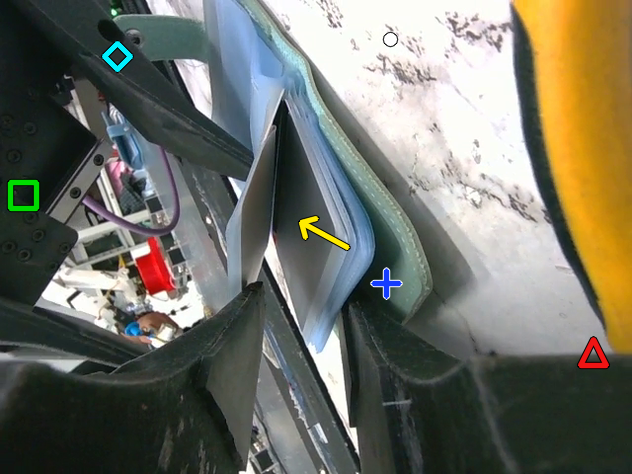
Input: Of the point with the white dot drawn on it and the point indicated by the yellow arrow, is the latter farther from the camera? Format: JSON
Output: {"value": true}
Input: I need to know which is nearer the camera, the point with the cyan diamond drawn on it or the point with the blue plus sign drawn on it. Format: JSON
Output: {"value": "point with the blue plus sign drawn on it"}
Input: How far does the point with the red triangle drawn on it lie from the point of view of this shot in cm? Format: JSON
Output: {"value_cm": 7.4}
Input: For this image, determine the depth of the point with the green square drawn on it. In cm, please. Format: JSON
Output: {"value_cm": 16.9}
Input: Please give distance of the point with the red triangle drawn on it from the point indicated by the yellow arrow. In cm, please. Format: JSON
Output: {"value_cm": 9.7}
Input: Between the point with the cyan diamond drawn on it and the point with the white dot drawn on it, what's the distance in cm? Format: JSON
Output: {"value_cm": 11.0}
